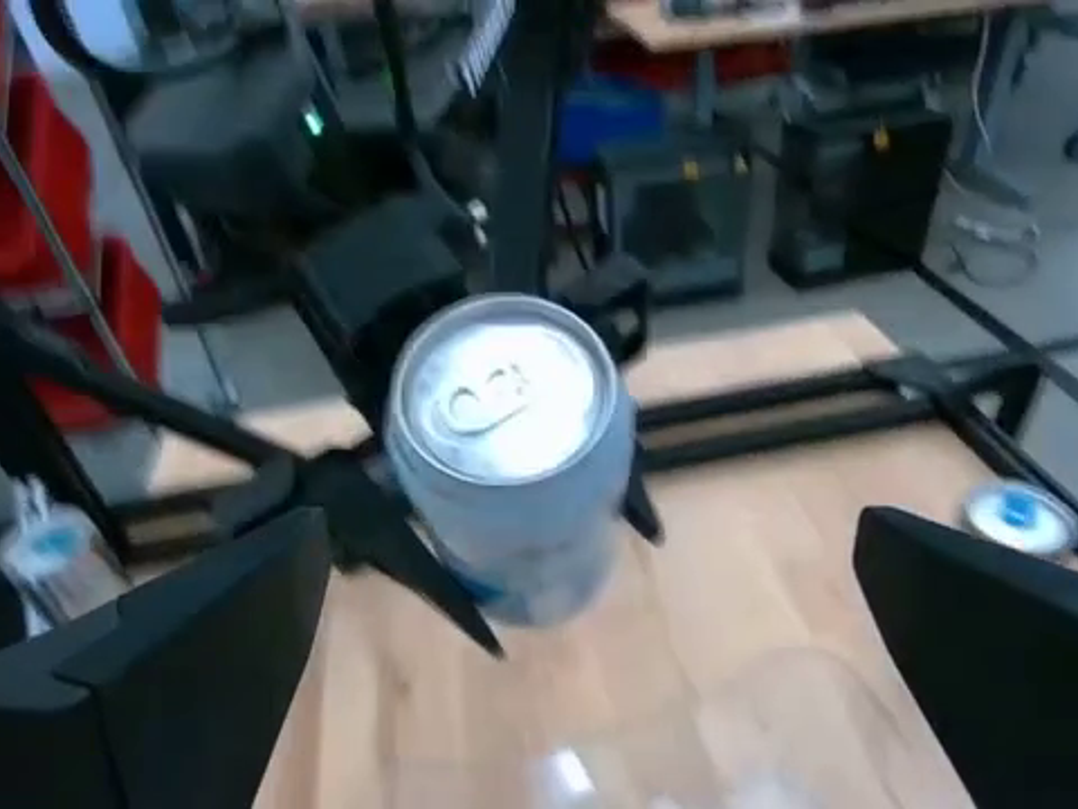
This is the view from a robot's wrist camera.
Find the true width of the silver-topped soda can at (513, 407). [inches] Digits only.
2.5
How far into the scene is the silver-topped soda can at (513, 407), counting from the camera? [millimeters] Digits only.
181
